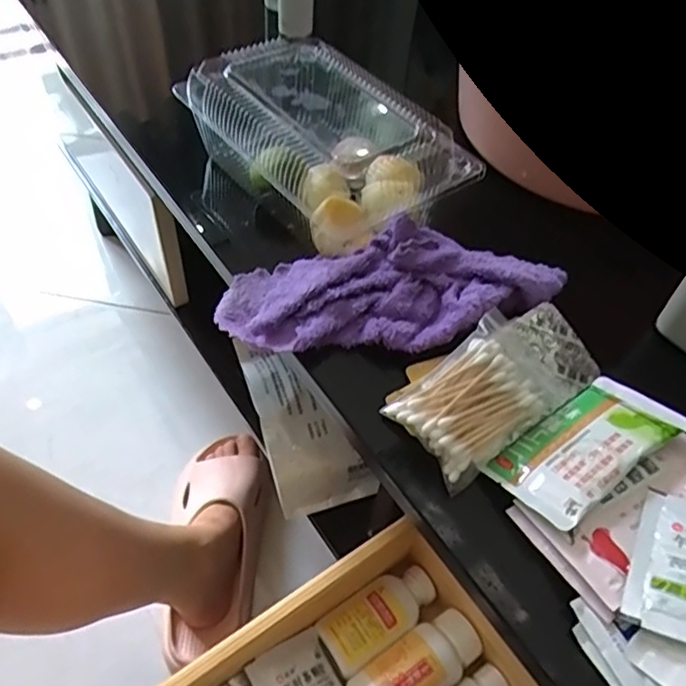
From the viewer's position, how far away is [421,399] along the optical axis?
0.335 m

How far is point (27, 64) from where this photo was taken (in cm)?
113.6

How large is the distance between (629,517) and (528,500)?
0.052m

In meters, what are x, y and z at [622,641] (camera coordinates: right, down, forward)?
(0.130, 0.139, 0.279)

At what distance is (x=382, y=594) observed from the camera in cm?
44.6

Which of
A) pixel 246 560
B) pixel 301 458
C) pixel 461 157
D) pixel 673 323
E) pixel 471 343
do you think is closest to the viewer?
pixel 471 343

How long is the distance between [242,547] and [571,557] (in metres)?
0.441

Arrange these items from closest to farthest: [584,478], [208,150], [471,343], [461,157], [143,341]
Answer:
1. [584,478]
2. [471,343]
3. [461,157]
4. [208,150]
5. [143,341]

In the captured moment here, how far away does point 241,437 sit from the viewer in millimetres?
747

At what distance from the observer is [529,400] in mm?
345

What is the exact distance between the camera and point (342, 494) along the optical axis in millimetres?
552

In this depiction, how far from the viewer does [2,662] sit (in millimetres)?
560

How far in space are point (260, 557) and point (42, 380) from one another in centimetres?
39.0

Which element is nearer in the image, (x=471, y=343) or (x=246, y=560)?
(x=471, y=343)

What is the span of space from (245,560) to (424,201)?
45.1 centimetres

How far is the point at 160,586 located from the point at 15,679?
19.0 centimetres

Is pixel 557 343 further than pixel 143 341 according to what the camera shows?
No

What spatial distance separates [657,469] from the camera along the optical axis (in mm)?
330

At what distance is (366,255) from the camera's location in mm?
399

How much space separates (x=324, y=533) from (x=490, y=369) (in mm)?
284

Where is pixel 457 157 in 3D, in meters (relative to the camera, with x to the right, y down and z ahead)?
(0.082, -0.133, 0.428)

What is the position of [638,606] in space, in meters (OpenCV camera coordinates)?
(0.136, 0.121, 0.275)
